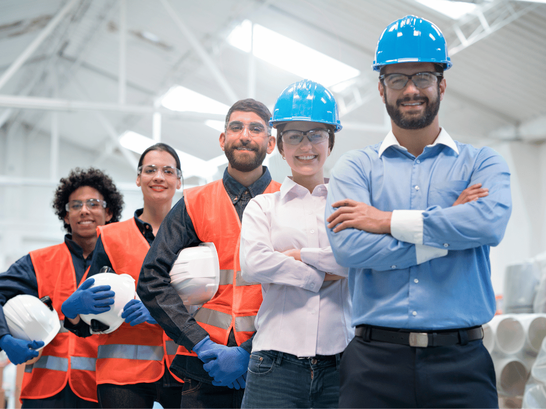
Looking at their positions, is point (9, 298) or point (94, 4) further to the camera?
point (94, 4)

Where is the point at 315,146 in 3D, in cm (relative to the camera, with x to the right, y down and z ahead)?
(17, -23, 228)

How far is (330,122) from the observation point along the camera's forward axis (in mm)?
2287

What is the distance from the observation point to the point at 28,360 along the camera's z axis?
11.7 ft

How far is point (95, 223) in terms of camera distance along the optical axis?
3822 millimetres

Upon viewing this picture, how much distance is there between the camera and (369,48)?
9719mm

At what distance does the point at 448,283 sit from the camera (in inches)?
69.7

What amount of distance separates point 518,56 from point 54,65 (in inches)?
492

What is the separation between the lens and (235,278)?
8.00 ft

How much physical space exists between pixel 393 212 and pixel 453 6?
25.8 ft

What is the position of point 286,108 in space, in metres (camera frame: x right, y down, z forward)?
(0.05, -0.38, 2.28)

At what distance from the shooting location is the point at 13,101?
949 cm

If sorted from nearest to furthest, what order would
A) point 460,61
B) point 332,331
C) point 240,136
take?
1. point 332,331
2. point 240,136
3. point 460,61

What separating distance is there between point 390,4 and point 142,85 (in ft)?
26.8

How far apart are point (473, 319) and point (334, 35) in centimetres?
860

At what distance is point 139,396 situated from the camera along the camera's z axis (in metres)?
2.89

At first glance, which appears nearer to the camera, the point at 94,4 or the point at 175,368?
the point at 175,368

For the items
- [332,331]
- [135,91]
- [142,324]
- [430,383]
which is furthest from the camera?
[135,91]

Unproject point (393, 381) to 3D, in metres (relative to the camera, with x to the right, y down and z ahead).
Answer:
(0.35, 0.52, 1.70)

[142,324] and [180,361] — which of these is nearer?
[180,361]

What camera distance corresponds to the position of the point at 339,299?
6.97ft

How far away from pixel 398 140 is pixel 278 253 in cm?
58

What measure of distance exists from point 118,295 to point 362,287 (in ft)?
5.05
